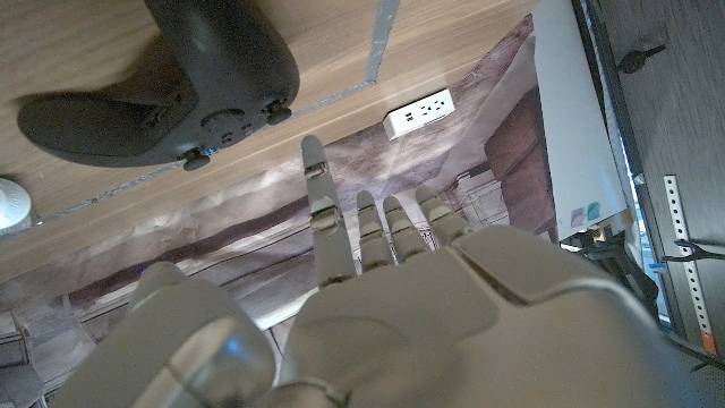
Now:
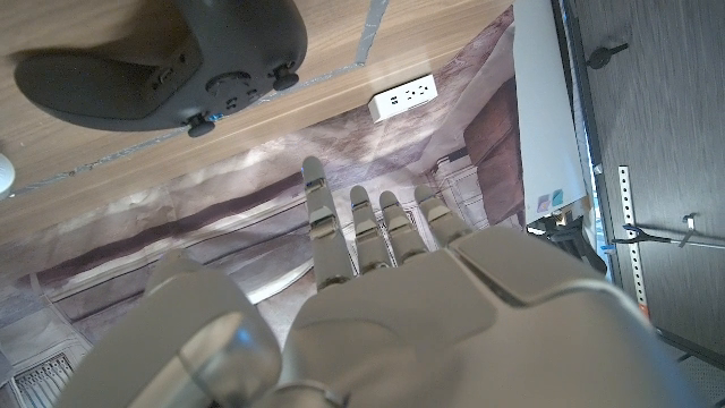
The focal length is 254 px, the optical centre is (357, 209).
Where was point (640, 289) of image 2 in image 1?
[702, 314]
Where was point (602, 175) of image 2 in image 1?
[644, 185]
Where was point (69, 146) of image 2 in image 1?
[88, 175]
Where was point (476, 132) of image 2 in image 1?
[498, 145]
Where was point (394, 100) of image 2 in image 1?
[409, 116]
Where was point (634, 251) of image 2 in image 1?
[691, 270]
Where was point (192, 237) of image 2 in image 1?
[209, 258]
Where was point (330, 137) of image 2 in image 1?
[345, 156]
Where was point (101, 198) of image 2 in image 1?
[128, 222]
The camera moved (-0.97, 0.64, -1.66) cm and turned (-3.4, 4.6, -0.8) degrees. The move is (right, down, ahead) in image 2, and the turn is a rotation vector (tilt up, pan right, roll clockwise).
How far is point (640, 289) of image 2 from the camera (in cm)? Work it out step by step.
Match in image 1: (702, 314)
Lens distortion: small, but non-square pixels can throw off triangulation
Estimated depth ~ 156.4 cm
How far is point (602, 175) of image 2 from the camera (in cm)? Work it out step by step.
Match in image 1: (644, 185)
Lens distortion: small
Corrected for the turn = (644, 185) rotated by (3.4, -4.6, 0.8) degrees = (603, 176)
Shift in x = 603 - 602 = 1 px, too small to triangulate
Estimated depth ~ 154.7 cm
